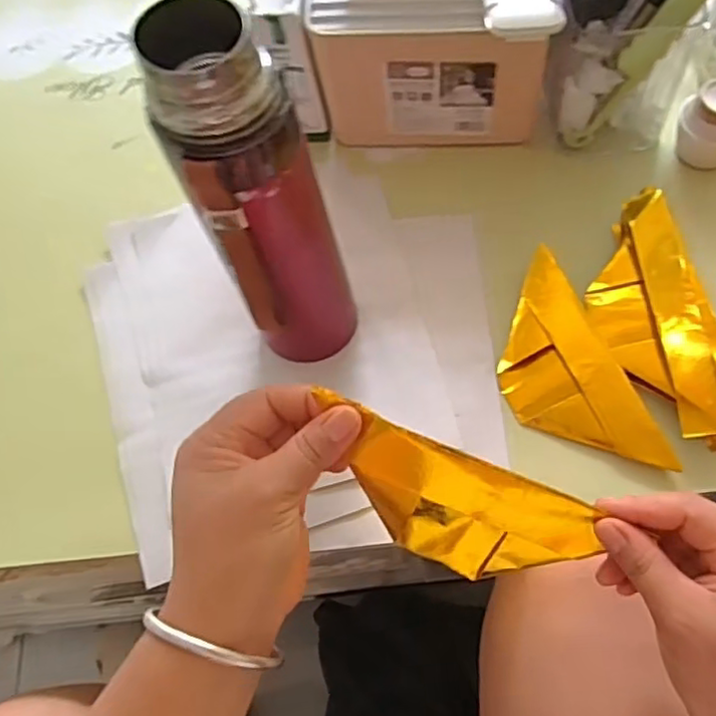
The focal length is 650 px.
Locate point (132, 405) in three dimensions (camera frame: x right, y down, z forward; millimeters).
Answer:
(-146, 35, 461)

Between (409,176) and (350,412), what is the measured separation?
0.929ft

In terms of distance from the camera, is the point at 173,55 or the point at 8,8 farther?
the point at 8,8

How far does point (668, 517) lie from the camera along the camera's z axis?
0.935ft

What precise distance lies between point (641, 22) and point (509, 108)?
10.3 cm

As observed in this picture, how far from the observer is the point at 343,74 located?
50.1 centimetres

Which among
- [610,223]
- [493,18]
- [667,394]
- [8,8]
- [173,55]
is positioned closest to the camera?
[173,55]

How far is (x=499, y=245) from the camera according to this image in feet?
1.598

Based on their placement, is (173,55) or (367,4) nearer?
(173,55)

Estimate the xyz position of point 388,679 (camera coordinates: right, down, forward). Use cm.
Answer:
(3.3, 33.8, 64.8)

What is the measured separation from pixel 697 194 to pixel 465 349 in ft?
0.783

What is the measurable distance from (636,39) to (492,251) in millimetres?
174

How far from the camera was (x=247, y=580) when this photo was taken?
28.4 cm

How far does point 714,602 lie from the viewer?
0.260 meters

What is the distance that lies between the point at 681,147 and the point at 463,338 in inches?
9.54

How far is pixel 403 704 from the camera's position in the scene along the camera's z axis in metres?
0.622

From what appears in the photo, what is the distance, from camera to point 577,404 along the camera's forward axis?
1.341 ft

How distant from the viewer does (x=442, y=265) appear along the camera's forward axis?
483 mm

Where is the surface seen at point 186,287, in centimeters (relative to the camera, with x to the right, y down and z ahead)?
(-12.0, -4.8, 50.8)

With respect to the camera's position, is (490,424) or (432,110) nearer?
(490,424)

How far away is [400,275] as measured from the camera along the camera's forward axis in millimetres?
480

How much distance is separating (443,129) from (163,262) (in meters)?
0.235

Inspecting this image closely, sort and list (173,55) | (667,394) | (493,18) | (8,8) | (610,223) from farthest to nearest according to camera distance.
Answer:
(8,8)
(610,223)
(493,18)
(667,394)
(173,55)
